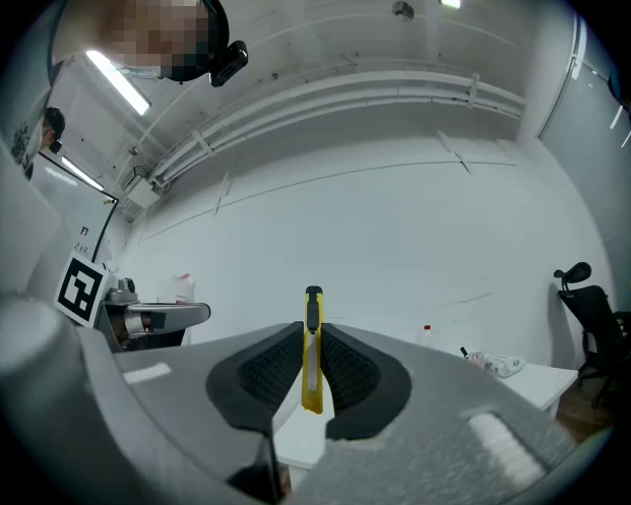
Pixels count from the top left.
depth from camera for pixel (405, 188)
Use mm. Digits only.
947

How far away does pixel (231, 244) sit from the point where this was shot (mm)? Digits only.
1201

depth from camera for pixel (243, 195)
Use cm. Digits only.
137.7

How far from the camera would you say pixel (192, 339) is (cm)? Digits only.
99.5

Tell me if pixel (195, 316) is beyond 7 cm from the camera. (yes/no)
Yes

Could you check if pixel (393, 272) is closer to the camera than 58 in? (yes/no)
Yes

